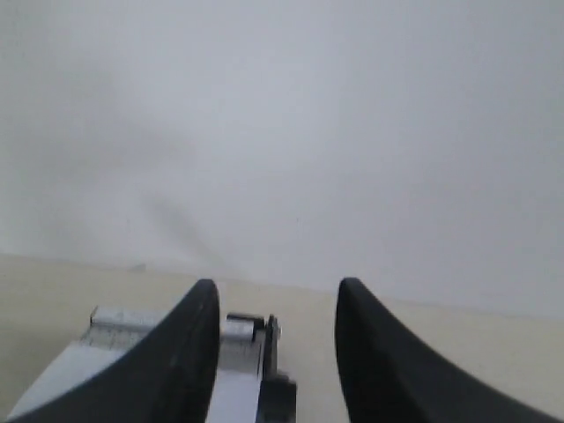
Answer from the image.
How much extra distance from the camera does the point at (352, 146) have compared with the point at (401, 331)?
About 43.8 centimeters.
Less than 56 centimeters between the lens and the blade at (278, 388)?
Yes.
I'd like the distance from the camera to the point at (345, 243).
About 57.7 centimeters.
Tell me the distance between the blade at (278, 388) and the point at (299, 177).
About 34.1 centimeters.
